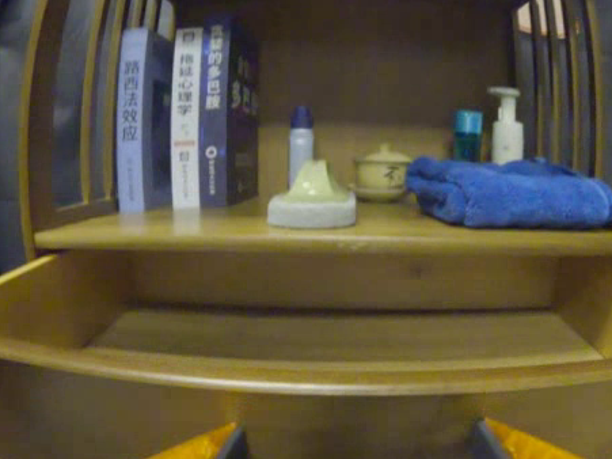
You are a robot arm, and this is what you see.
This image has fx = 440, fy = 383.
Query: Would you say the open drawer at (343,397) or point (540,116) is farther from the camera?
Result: point (540,116)
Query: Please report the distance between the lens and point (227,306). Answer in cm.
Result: 47.2
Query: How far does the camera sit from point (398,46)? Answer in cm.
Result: 62.5
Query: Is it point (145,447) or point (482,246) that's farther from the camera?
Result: point (482,246)
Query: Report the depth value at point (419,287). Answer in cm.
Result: 45.2
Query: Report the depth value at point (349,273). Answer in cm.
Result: 45.5
